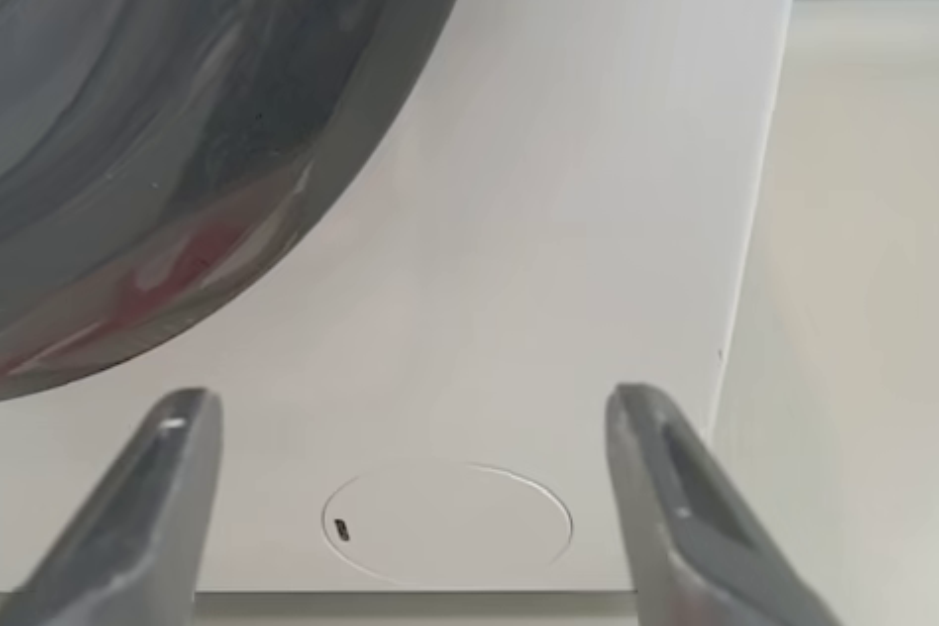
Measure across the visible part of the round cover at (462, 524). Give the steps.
Physical size ≈ 11.8 cm
Edges: (321, 524), (571, 524)
Size in pixels = 571 - 321 = 250 px
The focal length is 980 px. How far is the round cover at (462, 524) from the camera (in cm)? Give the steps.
Depth = focal length × physical size / size in pixels = 980 × 11.8 / 250 = 46.3 cm
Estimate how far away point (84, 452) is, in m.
0.426
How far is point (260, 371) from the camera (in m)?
0.388
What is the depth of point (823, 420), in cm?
60.9
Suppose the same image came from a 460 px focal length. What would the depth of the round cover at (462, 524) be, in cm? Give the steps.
Depth = focal length × physical size / size in pixels = 460 × 11.8 / 250 = 21.7 cm
